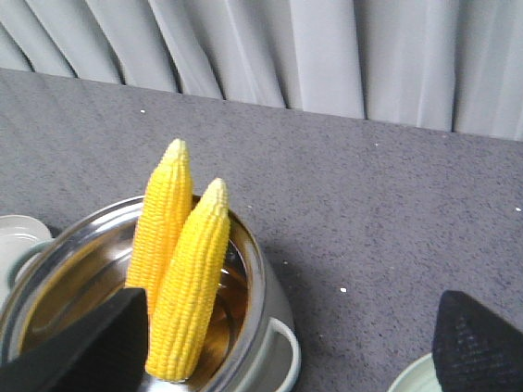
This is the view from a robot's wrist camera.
Along its longest axis, the corn seen at (x=190, y=284) measures 7 inches.
The camera is separated from the corn seen at (x=190, y=284) by 16 inches.
Side to side, the width of the corn seen at (x=190, y=284) is about 2 inches.
